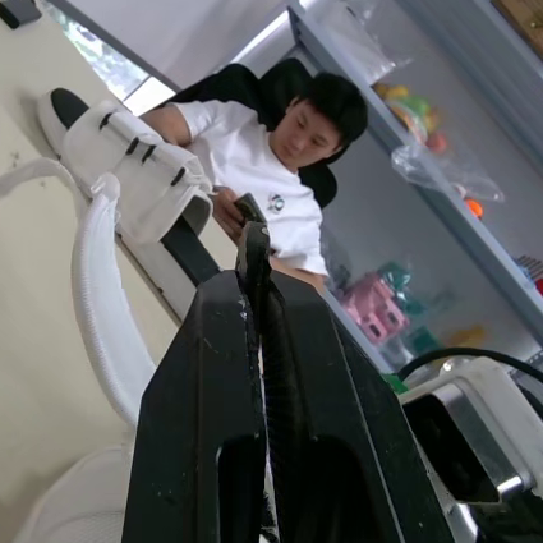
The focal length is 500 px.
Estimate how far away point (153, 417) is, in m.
0.063
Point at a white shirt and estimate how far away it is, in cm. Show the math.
Position in the image: (230, 139)
Edge pixels: (200, 102), (325, 273)
Span in pixels = √((325 − 200)² + (273 − 102)²) = 212 px
Physical span ≈ 53.5 cm
Depth = focal length × physical span ÷ span in pixels = 500 × 53.5 ÷ 212 = 126.2 cm
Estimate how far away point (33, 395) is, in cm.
20.4
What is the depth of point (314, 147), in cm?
123.6
